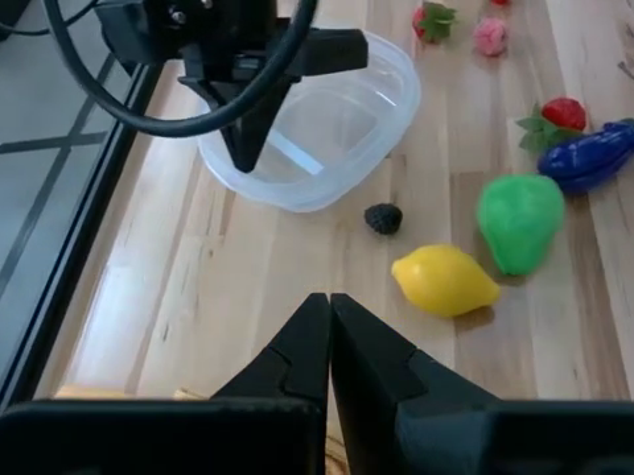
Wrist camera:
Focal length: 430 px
<question>Is it false that the green fruit at pixel (521, 205) sits left of the photo's centre? Answer in JSON.</question>
<answer>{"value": "yes"}</answer>
<question>Of the black berry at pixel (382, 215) and the green fruit at pixel (521, 205), how many sit further right in the photo than the green fruit at pixel (521, 205): none or one? Answer in JSON.</question>
<answer>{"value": "none"}</answer>
<question>Measuring in pixels up from the bottom edge of the photo, is the strawberry at pixel (564, 112) at a greater height than the green fruit at pixel (521, 205)? Answer in JSON.</question>
<answer>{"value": "yes"}</answer>
<question>If a robot misplaced the strawberry at pixel (564, 112) onto the black berry's location, which direction in the image fixes it, right or left? Answer in JSON.</question>
<answer>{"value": "right"}</answer>
<question>Measuring in pixels up from the bottom edge of the photo, is the black berry at a greater height than the strawberry at pixel (564, 112)? Answer in JSON.</question>
<answer>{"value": "no"}</answer>
